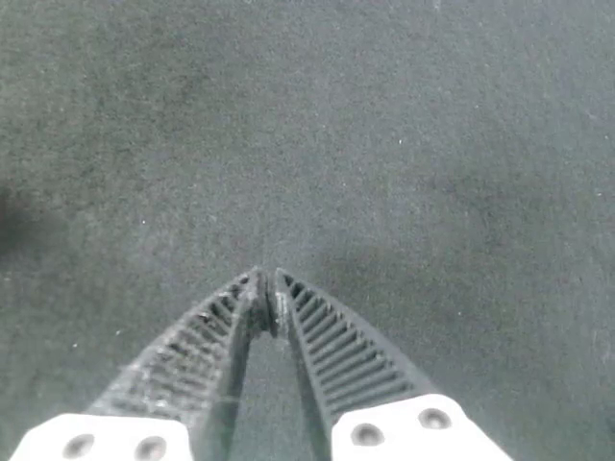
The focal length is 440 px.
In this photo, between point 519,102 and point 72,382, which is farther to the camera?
point 519,102

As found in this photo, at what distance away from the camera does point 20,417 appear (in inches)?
5.90

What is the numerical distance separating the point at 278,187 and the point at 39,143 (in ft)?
0.324

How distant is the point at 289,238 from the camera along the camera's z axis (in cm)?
18.1

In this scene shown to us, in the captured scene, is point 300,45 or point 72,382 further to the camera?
point 300,45

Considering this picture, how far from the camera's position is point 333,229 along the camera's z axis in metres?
0.185

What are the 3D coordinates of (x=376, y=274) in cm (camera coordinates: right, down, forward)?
(3.1, 2.1, 18.1)

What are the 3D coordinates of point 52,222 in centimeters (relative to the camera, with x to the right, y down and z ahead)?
(-9.7, -0.1, 17.1)

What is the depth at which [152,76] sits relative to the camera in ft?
0.639

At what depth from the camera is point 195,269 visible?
0.172m

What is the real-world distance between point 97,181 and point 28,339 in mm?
64

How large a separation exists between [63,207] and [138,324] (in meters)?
0.055

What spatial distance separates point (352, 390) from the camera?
88 millimetres

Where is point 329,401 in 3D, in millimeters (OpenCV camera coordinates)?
(5, 35, 86)

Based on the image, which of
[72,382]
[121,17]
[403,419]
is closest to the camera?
[403,419]

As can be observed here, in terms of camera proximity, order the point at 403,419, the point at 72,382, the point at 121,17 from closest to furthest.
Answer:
the point at 403,419, the point at 72,382, the point at 121,17

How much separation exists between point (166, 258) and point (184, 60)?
0.092m

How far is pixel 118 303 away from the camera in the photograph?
16.5cm

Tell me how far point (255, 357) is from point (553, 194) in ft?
0.507

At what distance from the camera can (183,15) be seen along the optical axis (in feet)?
0.676

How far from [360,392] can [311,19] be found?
0.608ft

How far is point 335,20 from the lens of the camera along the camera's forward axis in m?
0.217

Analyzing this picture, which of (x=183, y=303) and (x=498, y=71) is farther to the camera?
(x=498, y=71)
